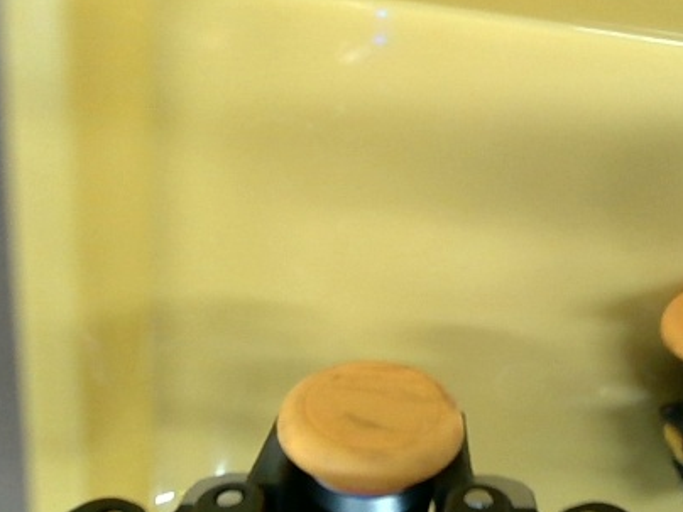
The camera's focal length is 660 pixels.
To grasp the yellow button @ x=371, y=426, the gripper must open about 0.038 m.
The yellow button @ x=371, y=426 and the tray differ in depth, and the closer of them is the yellow button.
